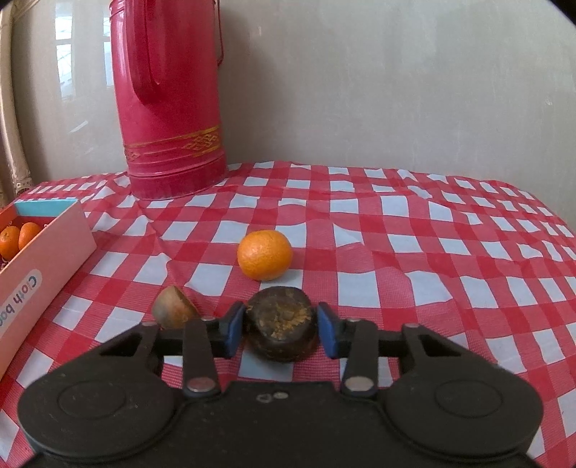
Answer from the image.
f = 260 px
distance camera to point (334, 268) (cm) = 20.4
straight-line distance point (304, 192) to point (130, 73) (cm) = 24.8
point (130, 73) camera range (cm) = 21.0
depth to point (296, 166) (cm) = 38.7
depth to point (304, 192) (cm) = 31.6
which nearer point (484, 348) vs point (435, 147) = point (484, 348)
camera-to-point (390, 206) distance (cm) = 27.3
